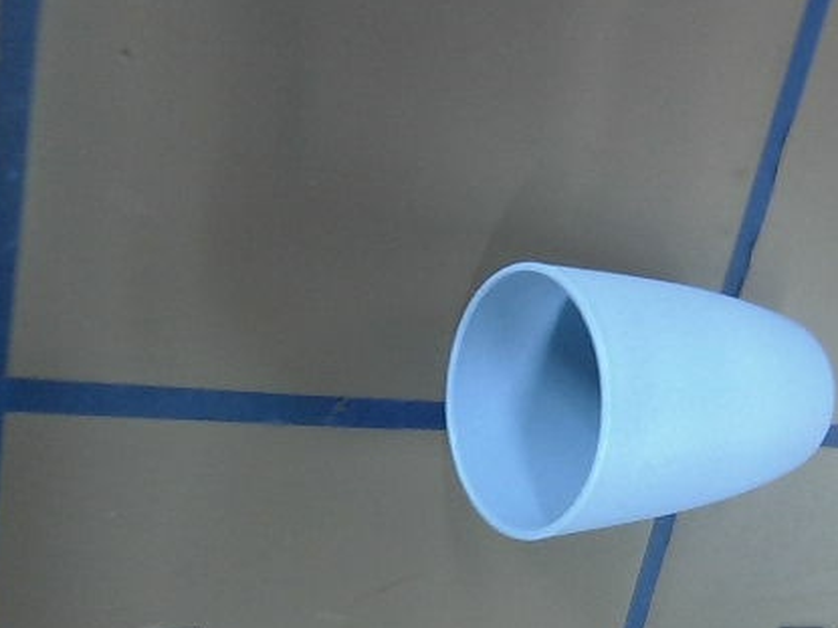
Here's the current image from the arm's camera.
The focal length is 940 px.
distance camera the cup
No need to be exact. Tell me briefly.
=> About 23 cm.
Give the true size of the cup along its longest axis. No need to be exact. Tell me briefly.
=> 12 cm end to end.
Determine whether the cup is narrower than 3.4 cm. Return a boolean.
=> False
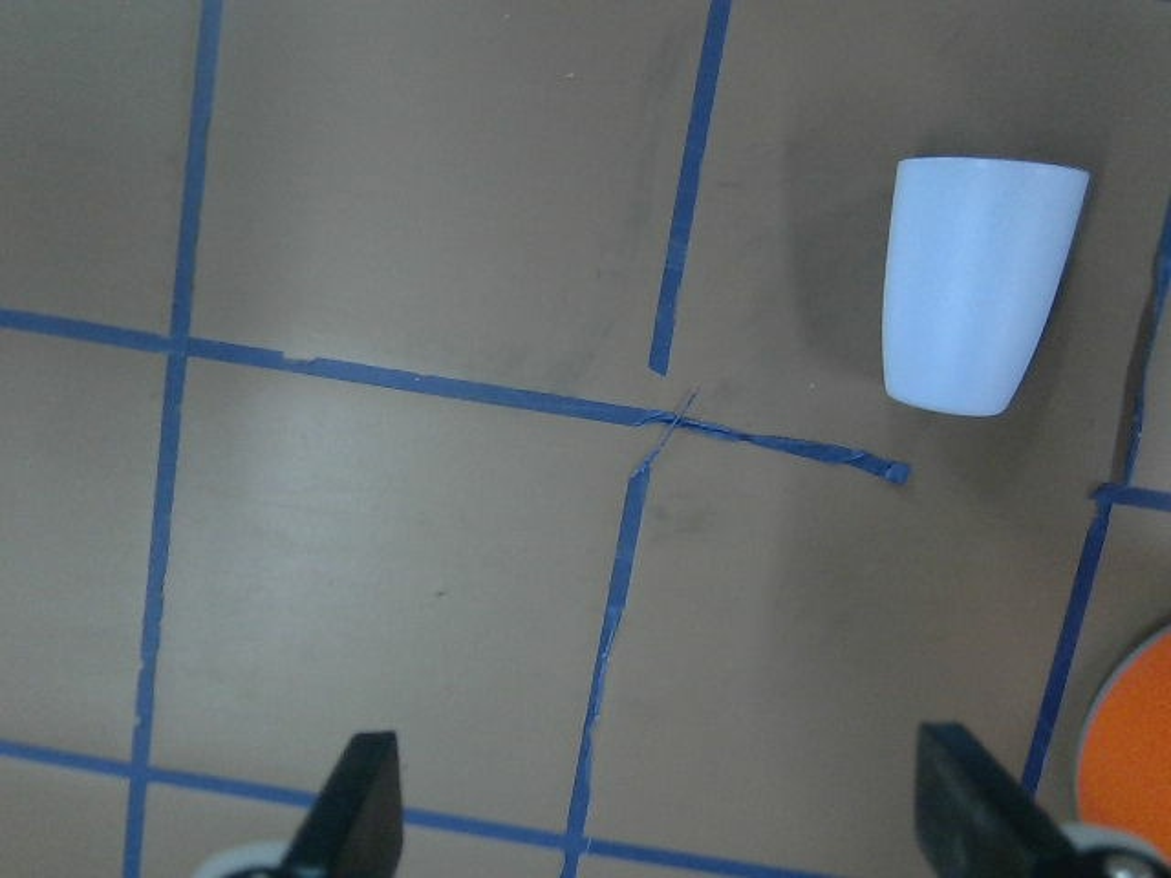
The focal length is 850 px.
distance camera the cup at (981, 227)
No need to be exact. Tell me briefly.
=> About 36 cm.
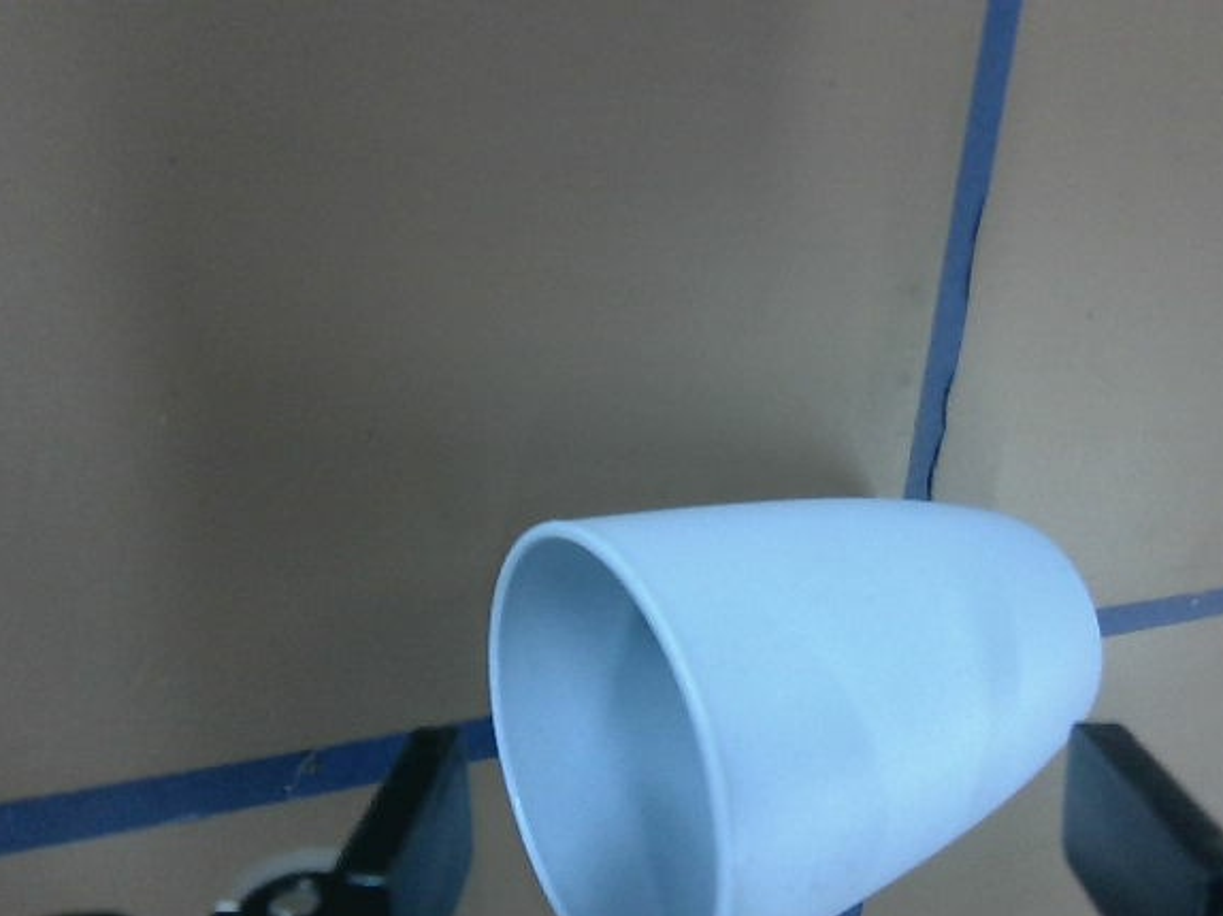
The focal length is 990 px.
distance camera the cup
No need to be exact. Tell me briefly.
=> About 14 cm.
